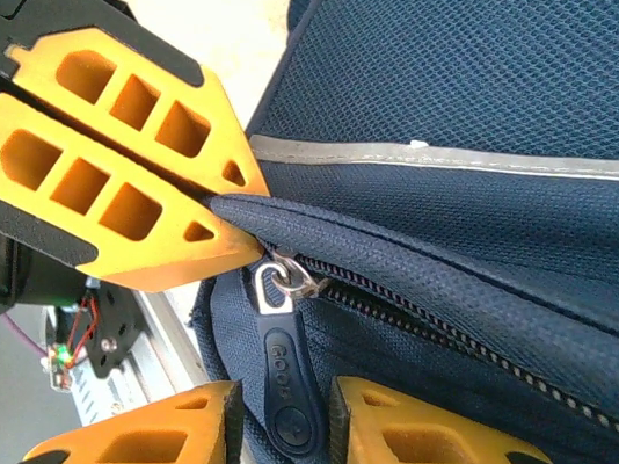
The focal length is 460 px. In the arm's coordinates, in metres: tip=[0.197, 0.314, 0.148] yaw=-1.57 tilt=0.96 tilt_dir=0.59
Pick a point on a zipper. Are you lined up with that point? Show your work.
Zipper: at (305, 277)
Going straight down, the gripper lands at: (294, 399)
Gap right in the picture ≈ 0.008 m
Gap up in the picture ≈ 0.024 m
Picture right, in the arm's axes = (cos(yaw), sin(yaw)) = (cos(-1.57), sin(-1.57)) = (0.001, -1.000)
Picture up, in the arm's axes = (-sin(yaw), cos(yaw)) = (1.000, 0.001)
Move = gap right · picture right + gap up · picture up = 0.008 · (0.001, -1.000) + 0.024 · (1.000, 0.001) = (0.024, -0.008) m
Goal = tip + move = (0.197, 0.314) + (0.024, -0.008) = (0.221, 0.306) m
Distance to move = √(0.024² + (-0.008)²) = 0.025 m
Lined up (within 0.02 m)? 0.025 ≥ 0.02, so no
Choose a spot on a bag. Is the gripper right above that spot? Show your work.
Bag: at (452, 132)
Going straight down, the gripper lands at: (294, 399)
Gap right in the picture ≈ 0.033 m
Gap up in the picture ≈ 0.058 m
Picture right, in the arm's axes = (cos(yaw), sin(yaw)) = (cos(-1.57), sin(-1.57)) = (0.001, -1.000)
Picture up, in the arm's axes = (-sin(yaw), cos(yaw)) = (1.000, 0.001)
Move = gap right · picture right + gap up · picture up = 0.033 · (0.001, -1.000) + 0.058 · (1.000, 0.001) = (0.058, -0.033) m
Goal = tip + move = (0.197, 0.314) + (0.058, -0.033) = (0.255, 0.281) m
Distance to move = √(0.058² + (-0.033)²) = 0.067 m
Lined up (within 0.02 m)? 0.067 ≥ 0.02, so no
